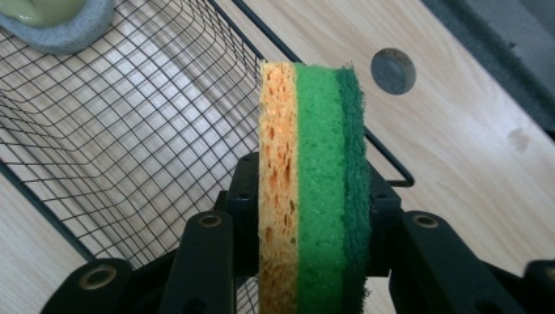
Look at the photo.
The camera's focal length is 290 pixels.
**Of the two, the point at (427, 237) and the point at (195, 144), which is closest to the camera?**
point at (427, 237)

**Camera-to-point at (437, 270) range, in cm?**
5.5

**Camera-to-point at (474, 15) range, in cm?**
110.6

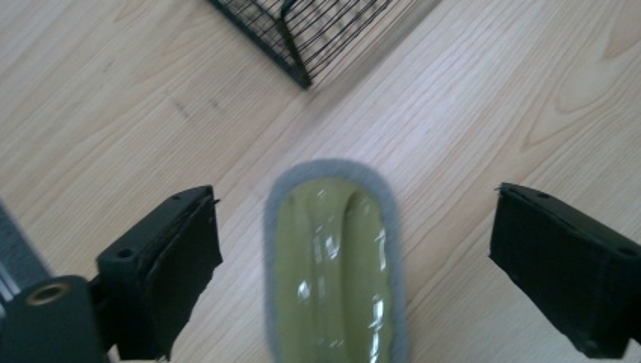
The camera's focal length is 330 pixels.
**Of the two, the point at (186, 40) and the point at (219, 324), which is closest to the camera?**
point at (219, 324)

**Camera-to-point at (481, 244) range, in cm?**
18.9

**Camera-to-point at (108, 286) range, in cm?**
6.1

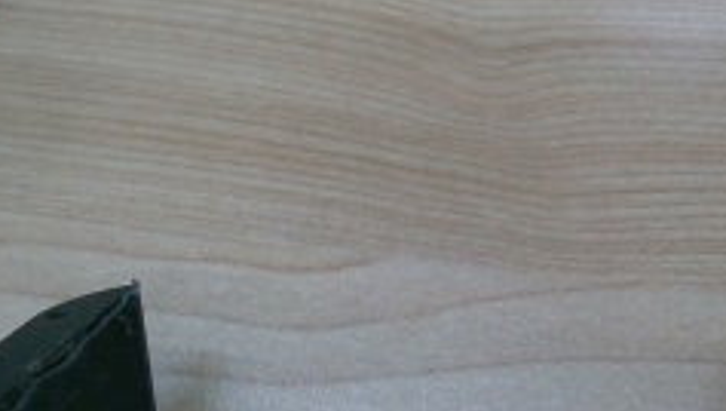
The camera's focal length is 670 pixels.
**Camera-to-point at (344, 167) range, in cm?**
11.8

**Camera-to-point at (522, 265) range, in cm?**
10.5

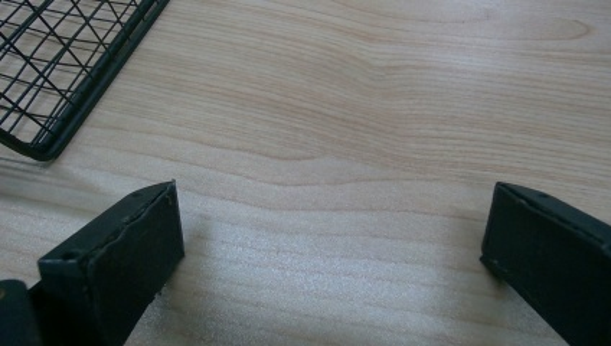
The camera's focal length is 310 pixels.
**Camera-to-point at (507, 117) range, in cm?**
11.7

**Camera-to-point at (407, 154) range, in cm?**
11.0

